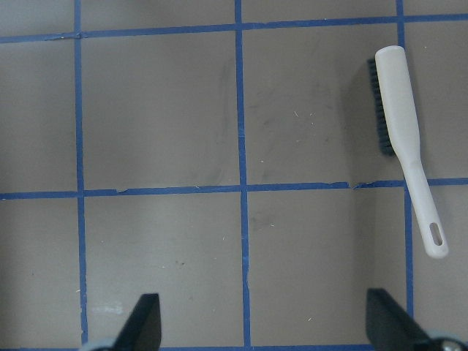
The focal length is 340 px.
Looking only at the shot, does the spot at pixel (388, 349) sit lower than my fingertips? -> Yes.
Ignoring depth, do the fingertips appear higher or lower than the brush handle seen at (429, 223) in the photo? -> The fingertips are lower in the photo.
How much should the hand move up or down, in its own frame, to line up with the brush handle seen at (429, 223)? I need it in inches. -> It's 1.0 in down.
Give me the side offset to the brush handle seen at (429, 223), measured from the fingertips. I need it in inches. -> Probably 8.7 in to the right.
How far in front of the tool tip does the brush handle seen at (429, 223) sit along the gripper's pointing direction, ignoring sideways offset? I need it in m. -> I'd say 0.250 m.
